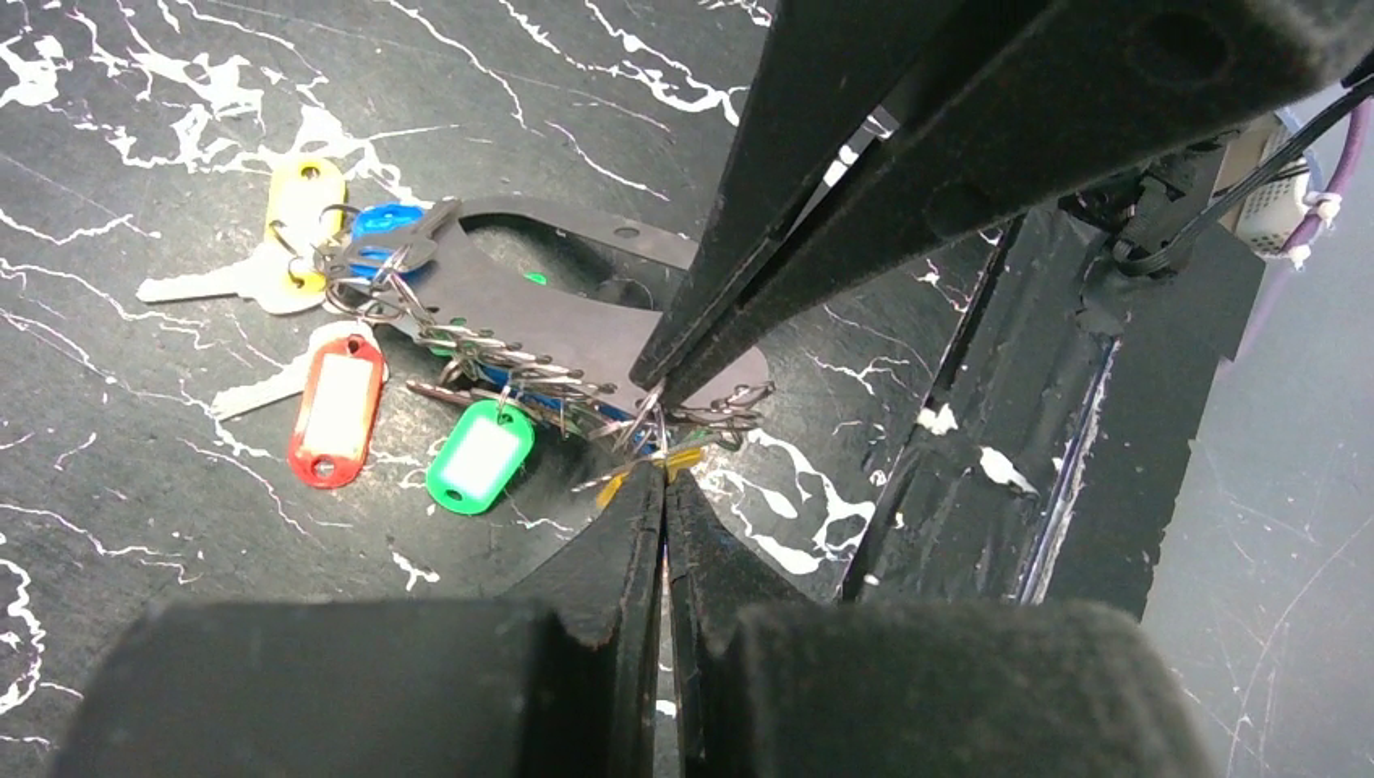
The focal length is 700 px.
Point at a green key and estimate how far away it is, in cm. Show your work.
Pixel: (483, 453)
Edge pixels: (449, 437), (510, 477)
Apparent span = sqrt((510 - 449)^2 + (477 - 437)^2) = 73 px
True span: about 2.2 cm
Distance = focal length * true span / apparent span = 700 * 2.2 / 73 = 21.1 cm
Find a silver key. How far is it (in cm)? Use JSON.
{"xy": [235, 401], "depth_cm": 21.5}
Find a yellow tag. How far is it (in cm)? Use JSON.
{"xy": [307, 179], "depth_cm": 23.4}
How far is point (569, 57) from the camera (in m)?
0.270
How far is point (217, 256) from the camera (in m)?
0.222
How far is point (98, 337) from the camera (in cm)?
20.9
